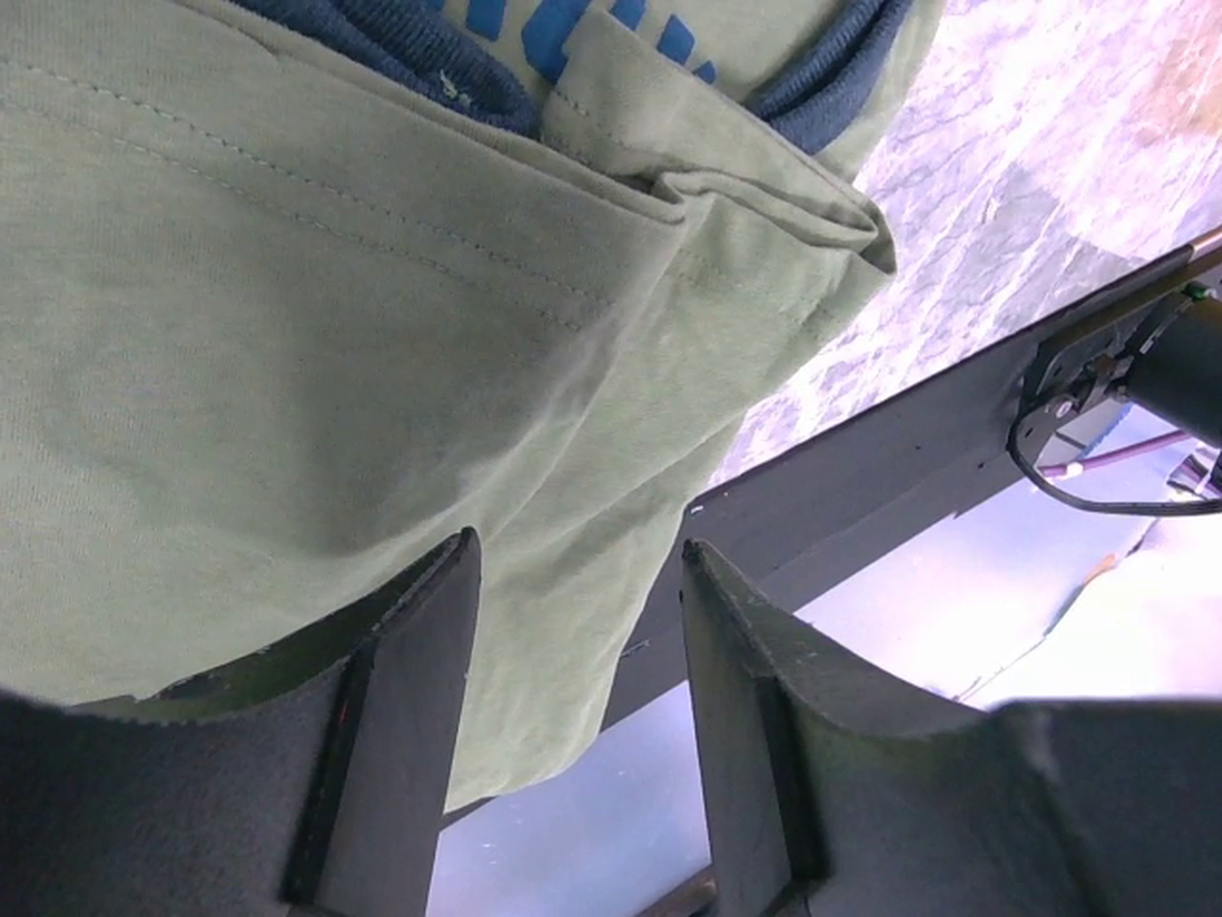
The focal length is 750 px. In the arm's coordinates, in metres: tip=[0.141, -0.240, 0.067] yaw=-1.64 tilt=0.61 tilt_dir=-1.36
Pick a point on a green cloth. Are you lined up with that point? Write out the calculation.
Green cloth: pixel (329, 323)
Going straight down, the gripper lands at: (495, 451)
Offset right in the image ≈ -0.026 m
Offset up in the image ≈ 0.035 m
Image right, in the arm's axes = (cos(yaw), sin(yaw)) = (cos(-1.64), sin(-1.64)) = (-0.069, -0.998)
Image up, in the arm's axes = (-sin(yaw), cos(yaw)) = (0.998, -0.069)
Move = offset right × image right + offset up × image up = -0.026 × (-0.069, -0.998) + 0.035 × (0.998, -0.069) = (0.037, 0.024) m
New position = tip + move = (0.141, -0.240) + (0.037, 0.024) = (0.178, -0.216) m
Distance to move = √(0.037² + 0.024²) = 0.044 m
Lined up (within 0.02 m)? 0.044 ≥ 0.02, so no
